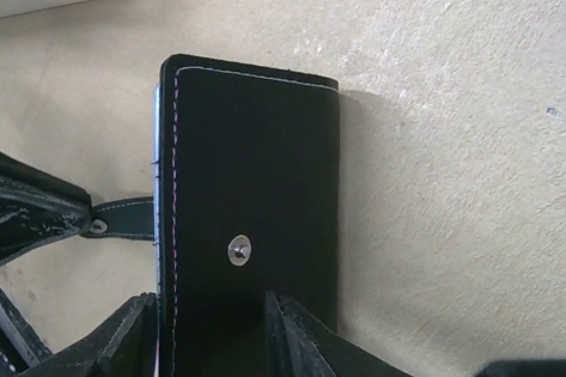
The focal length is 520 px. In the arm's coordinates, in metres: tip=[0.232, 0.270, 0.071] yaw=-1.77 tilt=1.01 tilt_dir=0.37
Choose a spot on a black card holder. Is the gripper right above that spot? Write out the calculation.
Black card holder: at (249, 116)
Spot straight below the gripper: (212, 281)
Offset right in the image ≈ 0.007 m
Offset up in the image ≈ 0.046 m
Image right, in the arm's axes = (cos(yaw), sin(yaw)) = (cos(-1.77), sin(-1.77)) = (-0.198, -0.980)
Image up, in the arm's axes = (-sin(yaw), cos(yaw)) = (0.980, -0.198)
Move = offset right × image right + offset up × image up = 0.007 × (-0.198, -0.980) + 0.046 × (0.980, -0.198) = (0.044, -0.016) m
Goal = tip + move = (0.232, 0.270) + (0.044, -0.016) = (0.276, 0.254) m
Distance to move = √(0.044² + (-0.016)²) = 0.047 m
Lined up (within 0.02 m)? 0.047 ≥ 0.02, so no
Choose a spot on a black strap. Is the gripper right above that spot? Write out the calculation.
Black strap: at (122, 217)
Spot straight below the gripper: (212, 281)
Offset right in the image ≈ -0.103 m
Offset up in the image ≈ 0.011 m
Image right, in the arm's axes = (cos(yaw), sin(yaw)) = (cos(-1.77), sin(-1.77)) = (-0.198, -0.980)
Image up, in the arm's axes = (-sin(yaw), cos(yaw)) = (0.980, -0.198)
Move = offset right × image right + offset up × image up = -0.103 × (-0.198, -0.980) + 0.011 × (0.980, -0.198) = (0.031, 0.099) m
Goal = tip + move = (0.232, 0.270) + (0.031, 0.099) = (0.263, 0.369) m
Distance to move = √(0.031² + 0.099²) = 0.104 m
Lined up (within 0.02 m)? 0.104 ≥ 0.02, so no
